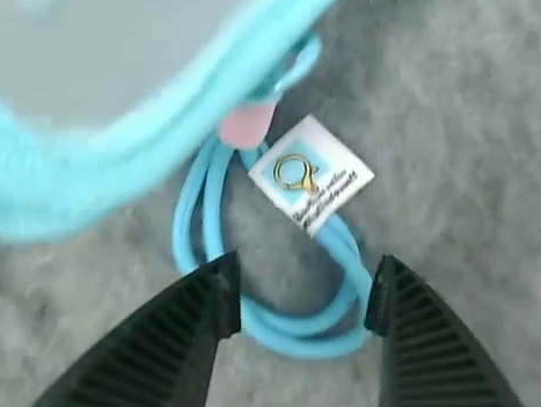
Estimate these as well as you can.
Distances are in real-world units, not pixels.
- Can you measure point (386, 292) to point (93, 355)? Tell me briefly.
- About 65 millimeters apart.
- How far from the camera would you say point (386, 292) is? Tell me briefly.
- Depth: 122 millimeters.
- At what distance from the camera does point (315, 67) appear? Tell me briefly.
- Looks like 176 millimeters.
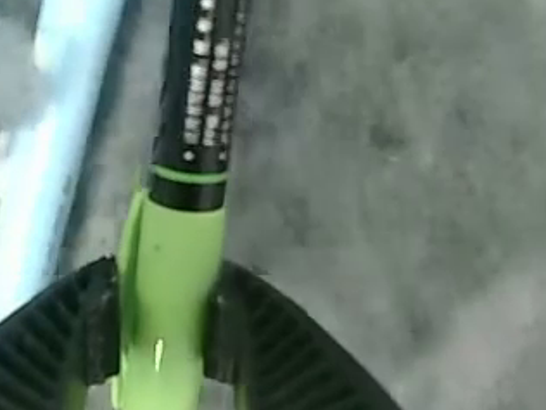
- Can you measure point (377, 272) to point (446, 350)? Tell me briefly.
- About 20 millimeters apart.
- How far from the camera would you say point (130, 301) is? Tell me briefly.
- Depth: 122 millimeters.
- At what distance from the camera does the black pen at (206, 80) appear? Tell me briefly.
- Looks like 106 millimeters.
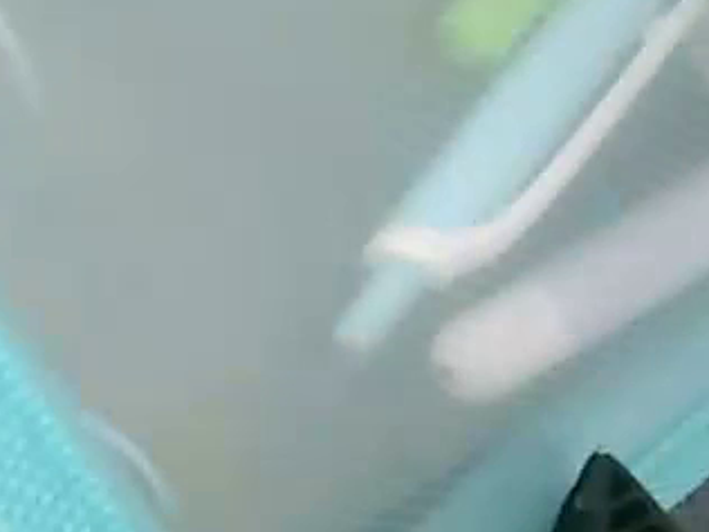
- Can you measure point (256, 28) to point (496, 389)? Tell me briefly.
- About 64 millimeters apart.
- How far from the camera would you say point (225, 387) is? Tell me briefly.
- Depth: 147 millimeters.
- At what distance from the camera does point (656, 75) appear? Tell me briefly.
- Looks like 157 millimeters.
